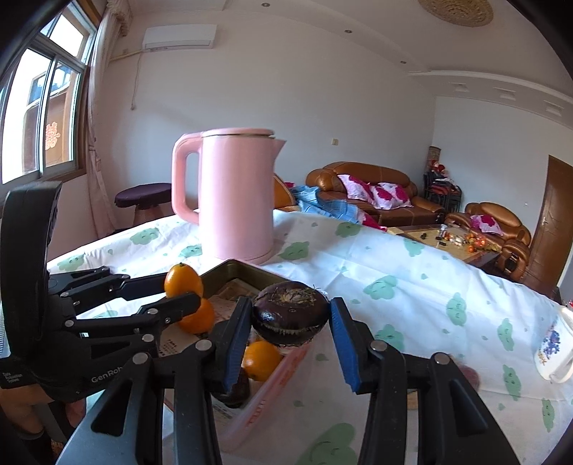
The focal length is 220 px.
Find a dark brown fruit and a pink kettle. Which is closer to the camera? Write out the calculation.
Dark brown fruit: at (291, 312), depth ≈ 10.8 cm
Pink kettle: at (233, 220), depth ≈ 34.0 cm
Comparison: 10.8 < 34.0
Closer: dark brown fruit
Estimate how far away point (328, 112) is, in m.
2.471
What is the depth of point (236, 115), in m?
2.059
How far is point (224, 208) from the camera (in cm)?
33.1
